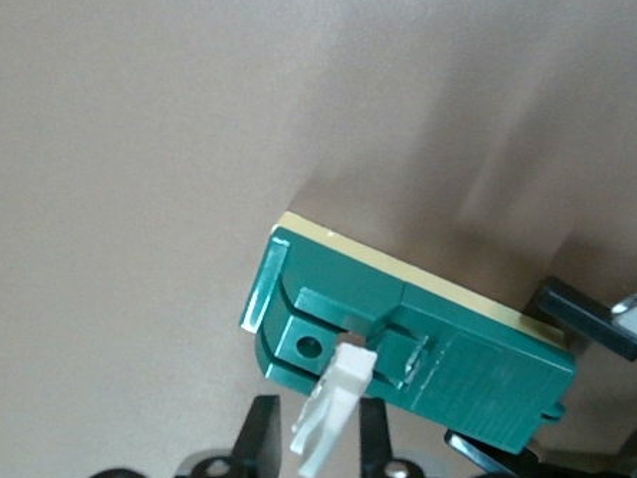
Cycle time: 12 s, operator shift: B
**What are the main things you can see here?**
A green block-like device with a white lever, and black gripper parts

**Determine the distance from the raised white lever seen at (329, 411) to the spot at pixel (383, 313).**
41mm

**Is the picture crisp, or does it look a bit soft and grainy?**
A bit soft and grainy

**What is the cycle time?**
12 s

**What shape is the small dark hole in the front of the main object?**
Round

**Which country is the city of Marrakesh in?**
Marrakesh is in Morocco.

